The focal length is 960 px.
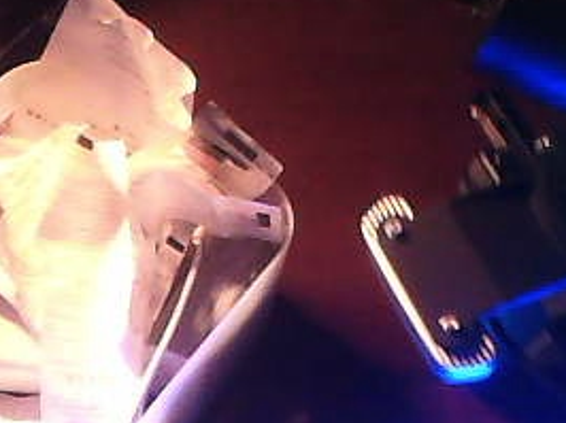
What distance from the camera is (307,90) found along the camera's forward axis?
0.56 metres

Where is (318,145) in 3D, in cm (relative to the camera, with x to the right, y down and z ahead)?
(2.0, -3.7, 54.2)

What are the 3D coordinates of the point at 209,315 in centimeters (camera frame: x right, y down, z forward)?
(-3.0, 4.3, 40.5)

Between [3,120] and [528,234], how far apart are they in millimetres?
236

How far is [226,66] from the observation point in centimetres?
56.4

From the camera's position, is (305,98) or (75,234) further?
(305,98)

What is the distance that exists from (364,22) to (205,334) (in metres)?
0.28

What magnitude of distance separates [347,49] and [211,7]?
8.7cm

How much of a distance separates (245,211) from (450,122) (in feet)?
0.65

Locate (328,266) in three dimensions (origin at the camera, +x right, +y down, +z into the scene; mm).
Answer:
(24, 29, 500)

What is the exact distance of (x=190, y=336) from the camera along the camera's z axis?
1.298 ft

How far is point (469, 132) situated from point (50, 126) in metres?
0.25

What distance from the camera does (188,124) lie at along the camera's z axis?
0.40m

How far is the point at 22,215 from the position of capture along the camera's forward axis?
40.8 cm

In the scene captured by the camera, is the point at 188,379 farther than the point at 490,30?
Yes

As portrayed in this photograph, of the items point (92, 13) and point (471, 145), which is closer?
point (92, 13)

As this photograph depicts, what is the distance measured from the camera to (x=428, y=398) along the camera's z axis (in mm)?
468

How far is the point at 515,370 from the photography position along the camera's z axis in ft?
1.51

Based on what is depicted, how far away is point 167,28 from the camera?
22.61 inches

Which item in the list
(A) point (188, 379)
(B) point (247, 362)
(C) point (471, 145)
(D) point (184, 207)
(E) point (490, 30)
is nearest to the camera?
(E) point (490, 30)

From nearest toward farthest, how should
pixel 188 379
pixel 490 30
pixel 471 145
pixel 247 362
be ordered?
pixel 490 30 < pixel 188 379 < pixel 247 362 < pixel 471 145

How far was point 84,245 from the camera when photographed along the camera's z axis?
0.41 metres

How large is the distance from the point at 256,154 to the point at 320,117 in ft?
0.48
